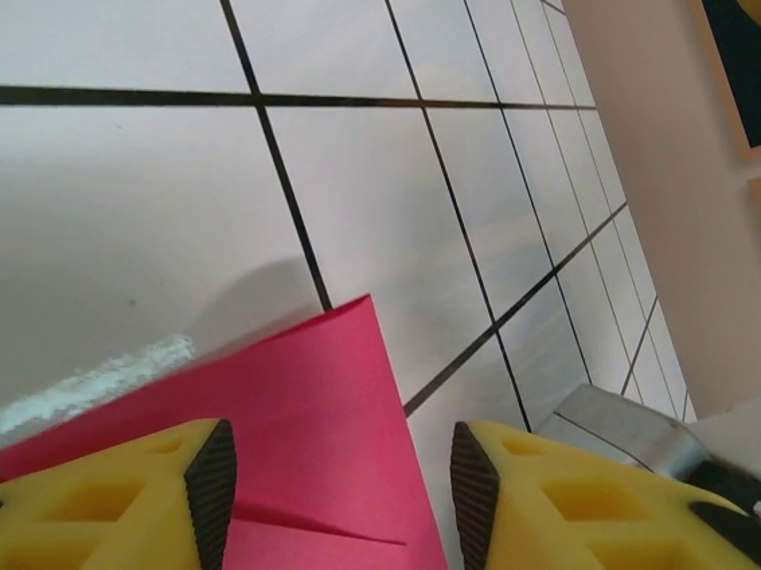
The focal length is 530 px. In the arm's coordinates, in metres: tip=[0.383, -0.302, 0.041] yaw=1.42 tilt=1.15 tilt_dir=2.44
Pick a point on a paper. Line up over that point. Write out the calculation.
Paper: pixel (308, 398)
Spot straight below the gripper: (234, 451)
Offset right in the image ≈ 0.021 m
Offset up in the image ≈ 0.014 m
Image right, in the arm's axes = (cos(yaw), sin(yaw)) = (cos(1.42), sin(1.42)) = (0.150, 0.989)
Image up, in the arm's axes = (-sin(yaw), cos(yaw)) = (-0.989, 0.150)
Move = offset right × image right + offset up × image up = 0.021 × (0.150, 0.989) + 0.014 × (-0.989, 0.150) = (-0.011, 0.023) m
New position = tip + move = (0.383, -0.302) + (-0.011, 0.023) = (0.372, -0.279) m
Length of the move = √((-0.011)² + 0.023²) = 0.025 m
Lined up already (within 0.02 m)? 0.025 ≥ 0.02, so no
